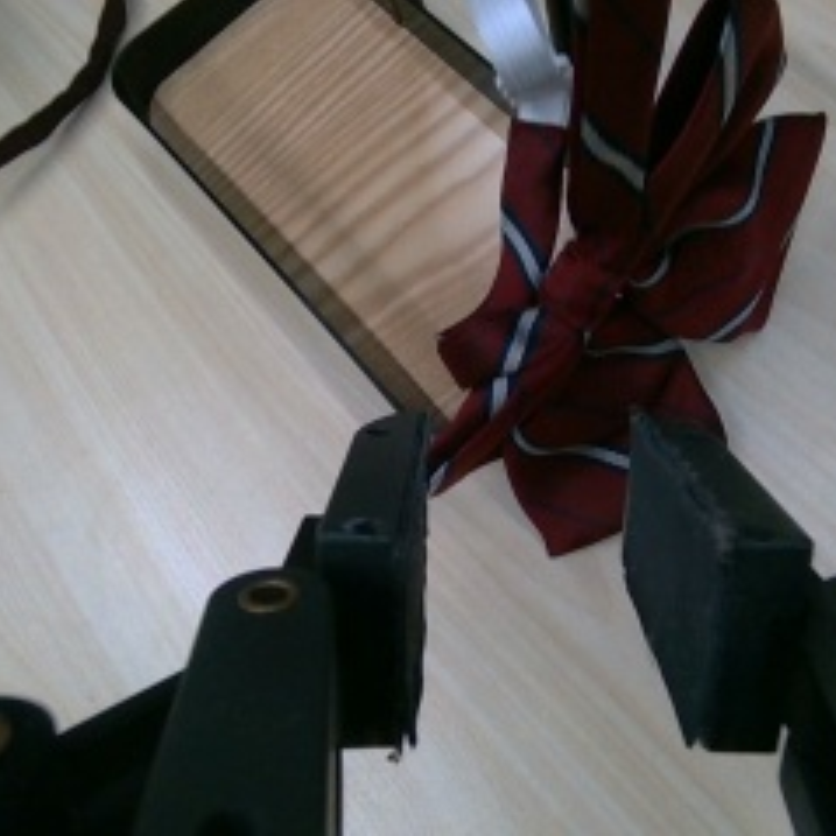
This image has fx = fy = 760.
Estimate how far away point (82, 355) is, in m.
0.278
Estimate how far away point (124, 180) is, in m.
0.296
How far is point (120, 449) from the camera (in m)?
0.264
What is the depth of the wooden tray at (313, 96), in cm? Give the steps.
Real size ≈ 10.2 cm
Edges: (263, 251), (476, 59)
Apparent size = √((476 − 263)² + (251 − 59)²) = 287 px
Depth = focal length × real size / apparent size = 760 × 10.2 / 287 = 27.0 cm
